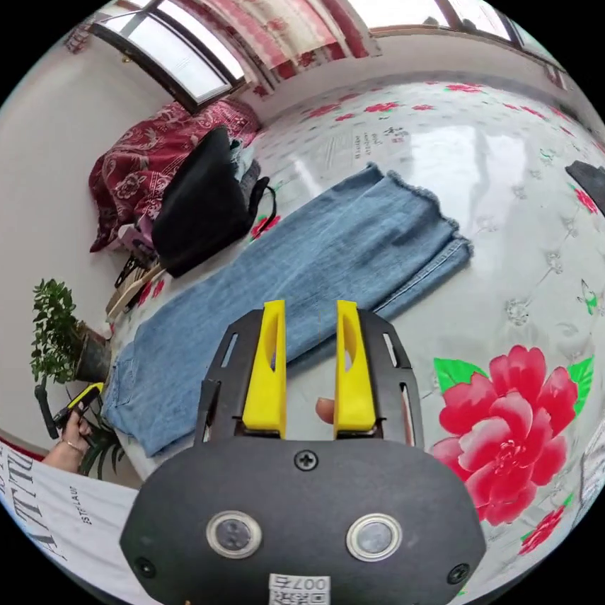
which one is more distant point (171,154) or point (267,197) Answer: point (171,154)
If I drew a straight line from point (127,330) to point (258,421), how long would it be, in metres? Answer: 0.99
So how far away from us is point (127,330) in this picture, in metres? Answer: 0.68
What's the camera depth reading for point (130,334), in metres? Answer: 0.64
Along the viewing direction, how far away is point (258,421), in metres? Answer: 0.06
